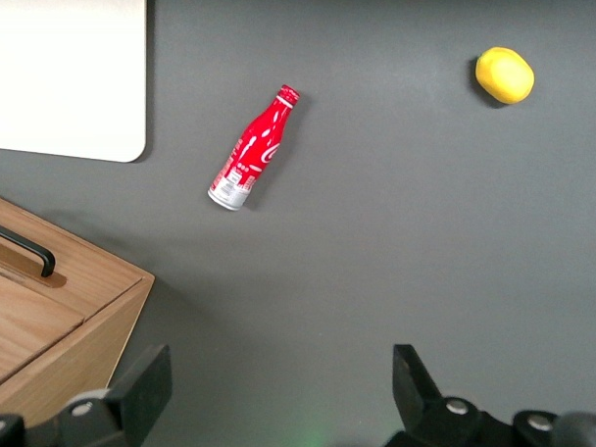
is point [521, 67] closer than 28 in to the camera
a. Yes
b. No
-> a
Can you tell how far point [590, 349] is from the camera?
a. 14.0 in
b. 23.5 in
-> b
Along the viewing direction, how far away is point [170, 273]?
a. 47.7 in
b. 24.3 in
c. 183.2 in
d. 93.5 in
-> b
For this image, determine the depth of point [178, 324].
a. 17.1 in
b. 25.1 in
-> b
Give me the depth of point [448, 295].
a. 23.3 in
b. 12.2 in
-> a
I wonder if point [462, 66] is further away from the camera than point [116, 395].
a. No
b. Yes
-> b
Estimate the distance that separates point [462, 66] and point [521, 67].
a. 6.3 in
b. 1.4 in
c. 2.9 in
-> c
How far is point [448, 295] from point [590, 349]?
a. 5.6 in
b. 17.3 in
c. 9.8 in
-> c
